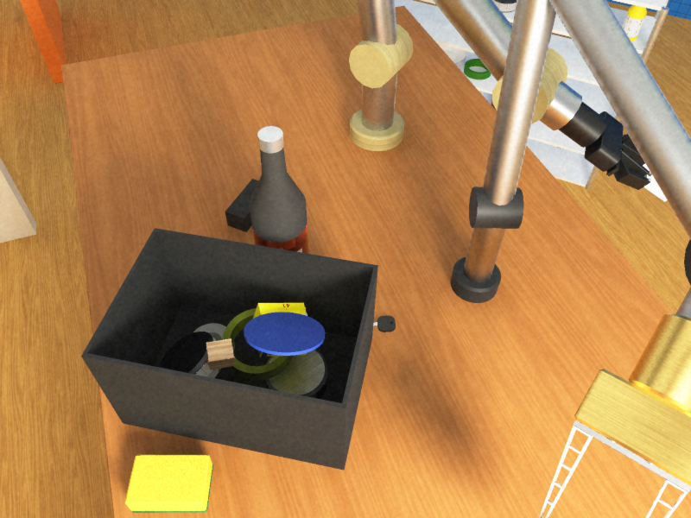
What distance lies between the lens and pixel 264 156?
72.7cm

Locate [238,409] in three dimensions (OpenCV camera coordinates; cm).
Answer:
(-12.2, 17.2, 68.7)

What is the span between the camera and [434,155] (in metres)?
1.16

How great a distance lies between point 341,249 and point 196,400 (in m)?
0.39

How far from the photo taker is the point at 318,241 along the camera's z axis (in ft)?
3.32

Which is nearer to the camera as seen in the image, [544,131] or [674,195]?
[674,195]

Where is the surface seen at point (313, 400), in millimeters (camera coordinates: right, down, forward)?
(-34, 149, 635)

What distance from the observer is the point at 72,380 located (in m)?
1.64

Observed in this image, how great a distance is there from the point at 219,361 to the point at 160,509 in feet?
0.62

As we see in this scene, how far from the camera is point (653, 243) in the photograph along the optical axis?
1.99 meters

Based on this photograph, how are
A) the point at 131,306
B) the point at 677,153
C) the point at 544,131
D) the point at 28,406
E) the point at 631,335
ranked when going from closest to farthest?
the point at 677,153, the point at 131,306, the point at 631,335, the point at 28,406, the point at 544,131

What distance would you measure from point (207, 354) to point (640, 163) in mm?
705

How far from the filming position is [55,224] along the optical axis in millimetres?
2018

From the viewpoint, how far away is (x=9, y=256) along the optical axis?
1923 millimetres

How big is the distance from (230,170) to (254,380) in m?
0.45

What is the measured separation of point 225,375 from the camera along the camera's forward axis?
84.0 centimetres
